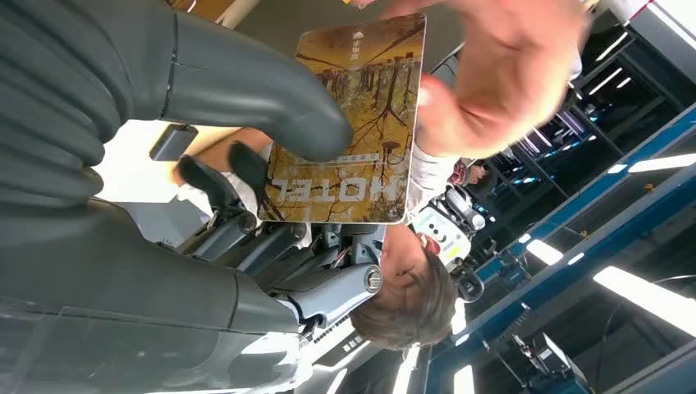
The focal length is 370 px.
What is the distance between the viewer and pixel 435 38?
0.346 metres

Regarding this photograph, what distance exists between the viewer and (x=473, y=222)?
2326mm

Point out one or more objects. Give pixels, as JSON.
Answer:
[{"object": "room key", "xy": [355, 123]}]

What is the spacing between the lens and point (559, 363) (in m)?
2.013

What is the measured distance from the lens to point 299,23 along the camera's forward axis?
1.346ft

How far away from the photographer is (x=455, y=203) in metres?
2.318

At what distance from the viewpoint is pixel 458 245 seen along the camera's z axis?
210.2 centimetres
